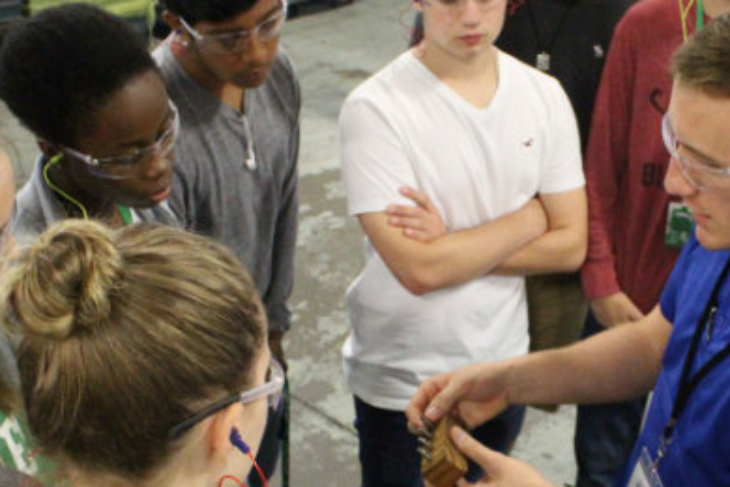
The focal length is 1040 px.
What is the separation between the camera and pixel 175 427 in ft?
4.37

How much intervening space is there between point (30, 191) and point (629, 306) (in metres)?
1.61

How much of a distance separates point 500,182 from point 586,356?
0.50 m

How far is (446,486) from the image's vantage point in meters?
2.17

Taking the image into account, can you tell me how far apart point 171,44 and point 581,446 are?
170cm

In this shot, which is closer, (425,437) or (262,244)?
(425,437)

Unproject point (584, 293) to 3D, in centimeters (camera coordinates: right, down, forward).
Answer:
(64, 14, 297)

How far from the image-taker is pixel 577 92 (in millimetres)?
3222

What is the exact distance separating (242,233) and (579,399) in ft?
3.18

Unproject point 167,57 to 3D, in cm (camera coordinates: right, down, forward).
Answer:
(-49, -46, 271)

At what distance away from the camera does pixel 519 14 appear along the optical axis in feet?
10.6

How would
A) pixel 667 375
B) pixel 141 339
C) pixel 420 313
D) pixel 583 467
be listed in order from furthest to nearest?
pixel 583 467
pixel 420 313
pixel 667 375
pixel 141 339

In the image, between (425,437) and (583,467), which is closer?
(425,437)

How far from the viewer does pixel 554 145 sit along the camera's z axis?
2.65 metres

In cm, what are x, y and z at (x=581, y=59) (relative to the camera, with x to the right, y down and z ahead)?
(67, -57, 321)

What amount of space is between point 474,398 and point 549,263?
0.50 meters

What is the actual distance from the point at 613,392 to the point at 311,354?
2.44 m

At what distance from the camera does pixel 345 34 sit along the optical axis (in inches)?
319

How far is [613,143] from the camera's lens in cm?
301

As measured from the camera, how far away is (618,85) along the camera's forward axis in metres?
2.97

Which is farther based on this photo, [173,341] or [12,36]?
[12,36]

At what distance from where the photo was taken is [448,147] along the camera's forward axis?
250cm

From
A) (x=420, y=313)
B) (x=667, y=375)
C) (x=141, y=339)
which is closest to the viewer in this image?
(x=141, y=339)
